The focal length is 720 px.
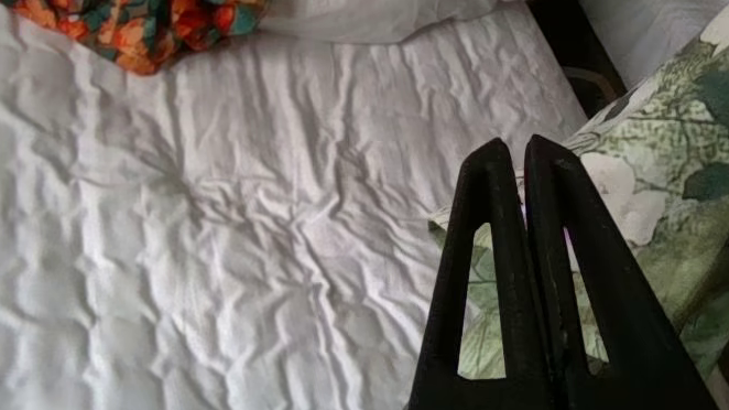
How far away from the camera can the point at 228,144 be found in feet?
3.17

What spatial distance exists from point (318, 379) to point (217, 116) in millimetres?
402

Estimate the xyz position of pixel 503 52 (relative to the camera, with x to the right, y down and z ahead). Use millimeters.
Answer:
(260, -284, 1289)

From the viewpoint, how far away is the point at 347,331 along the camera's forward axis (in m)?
0.83

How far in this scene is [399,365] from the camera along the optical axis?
82.5cm

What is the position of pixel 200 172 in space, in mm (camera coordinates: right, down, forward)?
(-203, -42, 924)

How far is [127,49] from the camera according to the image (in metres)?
0.97

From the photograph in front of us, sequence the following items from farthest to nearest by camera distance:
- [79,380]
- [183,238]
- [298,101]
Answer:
[298,101]
[183,238]
[79,380]

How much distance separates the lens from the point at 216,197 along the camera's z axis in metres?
0.90

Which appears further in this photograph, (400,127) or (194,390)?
(400,127)

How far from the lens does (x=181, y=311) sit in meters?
0.79

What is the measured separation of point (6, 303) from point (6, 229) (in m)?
0.09

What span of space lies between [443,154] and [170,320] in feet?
1.56

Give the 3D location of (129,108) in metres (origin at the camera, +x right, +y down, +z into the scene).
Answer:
(-0.299, -0.125, 0.953)

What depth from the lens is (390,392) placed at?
2.608 ft

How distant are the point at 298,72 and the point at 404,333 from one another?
1.494 ft

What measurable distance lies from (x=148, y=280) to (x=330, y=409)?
243 millimetres

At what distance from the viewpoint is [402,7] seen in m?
1.16

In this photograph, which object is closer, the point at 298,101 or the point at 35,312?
the point at 35,312

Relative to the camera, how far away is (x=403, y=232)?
3.116 ft

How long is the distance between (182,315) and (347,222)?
243 millimetres

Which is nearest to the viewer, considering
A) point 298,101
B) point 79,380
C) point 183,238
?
point 79,380

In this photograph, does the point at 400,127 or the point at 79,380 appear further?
the point at 400,127
